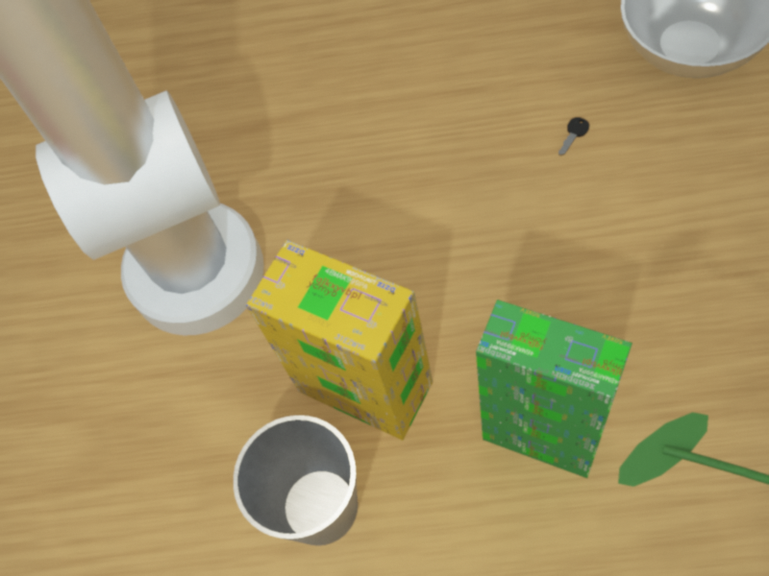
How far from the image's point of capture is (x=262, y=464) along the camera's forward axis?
0.645 m

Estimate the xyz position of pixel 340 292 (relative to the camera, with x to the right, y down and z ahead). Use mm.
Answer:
(-29, 3, 580)

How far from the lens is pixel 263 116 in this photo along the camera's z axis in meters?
0.875

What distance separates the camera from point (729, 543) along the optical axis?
0.643 metres

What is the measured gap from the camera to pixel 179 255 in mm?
702

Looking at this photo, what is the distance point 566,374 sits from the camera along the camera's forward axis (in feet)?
1.708

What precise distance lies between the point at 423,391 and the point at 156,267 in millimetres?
240

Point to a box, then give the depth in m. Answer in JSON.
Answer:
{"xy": [547, 386], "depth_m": 0.537}

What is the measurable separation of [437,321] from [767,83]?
38.9 cm

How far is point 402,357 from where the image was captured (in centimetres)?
61.0

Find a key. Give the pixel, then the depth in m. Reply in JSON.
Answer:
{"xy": [574, 132], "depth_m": 0.817}

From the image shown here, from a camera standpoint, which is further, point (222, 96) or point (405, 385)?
point (222, 96)

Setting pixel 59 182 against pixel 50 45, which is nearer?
pixel 50 45

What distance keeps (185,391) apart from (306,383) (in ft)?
0.401

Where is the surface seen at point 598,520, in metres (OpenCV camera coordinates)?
(0.162, 0.176, 0.662)

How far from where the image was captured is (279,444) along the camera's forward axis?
2.119ft

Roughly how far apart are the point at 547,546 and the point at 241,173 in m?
0.445

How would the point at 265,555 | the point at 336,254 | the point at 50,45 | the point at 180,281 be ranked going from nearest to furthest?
the point at 50,45, the point at 265,555, the point at 180,281, the point at 336,254

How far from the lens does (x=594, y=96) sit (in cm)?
83.7
